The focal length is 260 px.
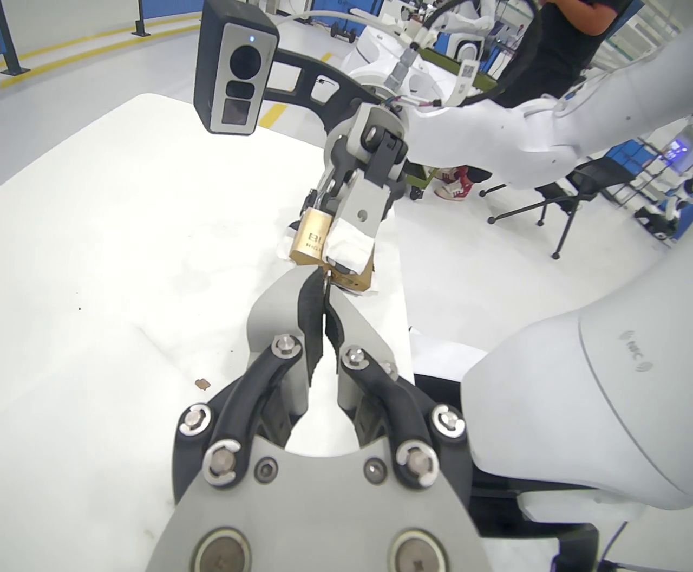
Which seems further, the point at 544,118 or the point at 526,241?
the point at 526,241

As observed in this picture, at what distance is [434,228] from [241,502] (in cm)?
194.0

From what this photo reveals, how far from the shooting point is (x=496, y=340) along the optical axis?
4.412 feet

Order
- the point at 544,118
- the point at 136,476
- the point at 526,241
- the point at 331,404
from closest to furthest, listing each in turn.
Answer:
1. the point at 136,476
2. the point at 331,404
3. the point at 544,118
4. the point at 526,241

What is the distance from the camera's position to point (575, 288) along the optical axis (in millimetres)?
1998

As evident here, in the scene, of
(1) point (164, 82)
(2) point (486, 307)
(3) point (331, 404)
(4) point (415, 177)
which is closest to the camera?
(3) point (331, 404)

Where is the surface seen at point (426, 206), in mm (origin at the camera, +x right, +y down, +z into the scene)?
(742, -617, 1918)

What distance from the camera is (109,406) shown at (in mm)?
217

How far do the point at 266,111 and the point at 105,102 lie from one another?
3.672 feet

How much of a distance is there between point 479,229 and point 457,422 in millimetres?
2319

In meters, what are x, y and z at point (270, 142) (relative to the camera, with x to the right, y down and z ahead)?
(-0.124, -0.318, 0.555)

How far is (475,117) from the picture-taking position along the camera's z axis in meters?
0.290

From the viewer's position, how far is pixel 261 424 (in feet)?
0.233

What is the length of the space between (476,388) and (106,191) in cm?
59.8

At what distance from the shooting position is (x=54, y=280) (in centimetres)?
26.1

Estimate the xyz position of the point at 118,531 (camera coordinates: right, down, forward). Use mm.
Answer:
(-156, 181, 171)

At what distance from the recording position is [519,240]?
2143mm

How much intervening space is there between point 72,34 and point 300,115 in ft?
6.181

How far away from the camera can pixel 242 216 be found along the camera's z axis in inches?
15.84

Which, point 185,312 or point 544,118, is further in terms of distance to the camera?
point 544,118

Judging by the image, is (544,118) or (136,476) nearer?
(136,476)

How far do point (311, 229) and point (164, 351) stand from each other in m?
0.224

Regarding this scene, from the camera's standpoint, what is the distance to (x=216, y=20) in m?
0.116
